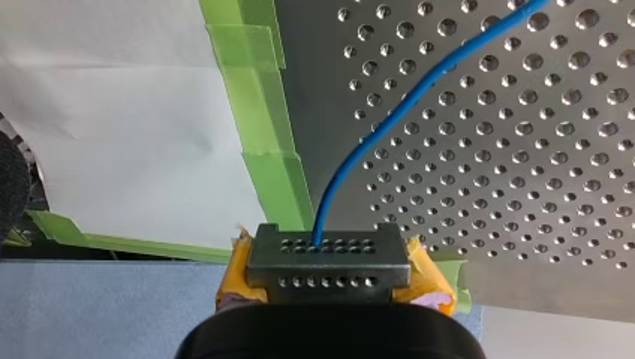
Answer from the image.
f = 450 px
> Is the perforated table near (526, 186) in excess of 70 cm from the lens? Write 1 for yes and 0 for no.
0
> Camera-wise, the spot at (590, 47) or the spot at (544, 314), which is closer? Use a full sentence.
Depth-wise, of the spot at (590, 47) and the spot at (544, 314), the nearer is the spot at (590, 47).
> In terms of distance to the camera, which is greater: the spot at (198, 42) or the spot at (137, 220)? Use a full sentence.
Of the spot at (198, 42) and the spot at (137, 220), the more remote from the camera is the spot at (137, 220).
> Say the depth of the spot at (36, 20). No need to be exact. Tell me briefly.
The spot at (36, 20) sits 31 cm from the camera.
> Compute the depth of the spot at (574, 228) in camera coordinates. No need to be exact. Use a full sentence.
Along the camera's viewing axis, the spot at (574, 228) is 30 cm out.
